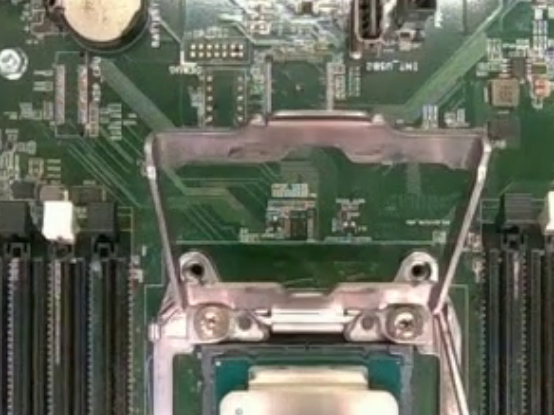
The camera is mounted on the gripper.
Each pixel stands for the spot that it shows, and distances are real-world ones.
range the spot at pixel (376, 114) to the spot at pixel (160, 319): 7.3 cm
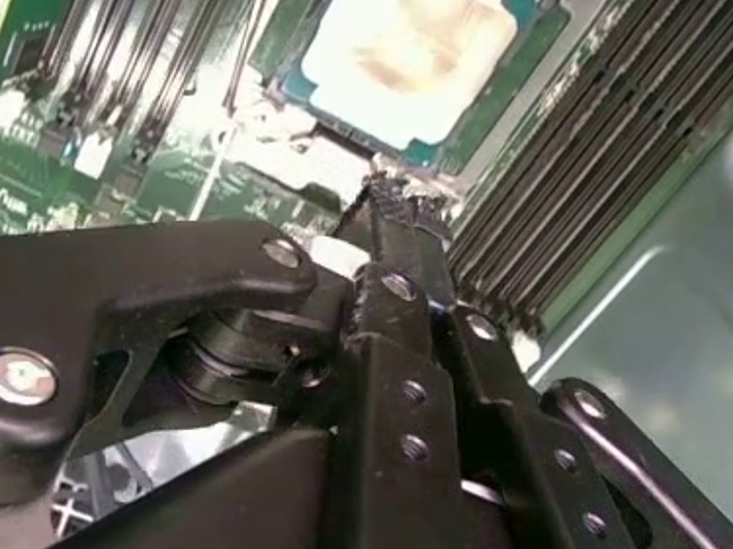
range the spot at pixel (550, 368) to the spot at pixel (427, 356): 14.7 cm
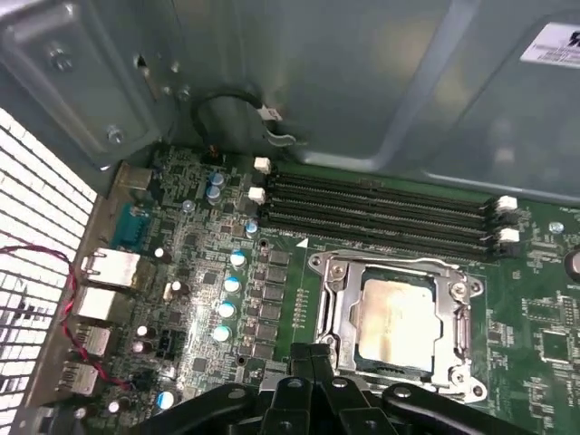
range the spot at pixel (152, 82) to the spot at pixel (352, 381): 14.7 cm
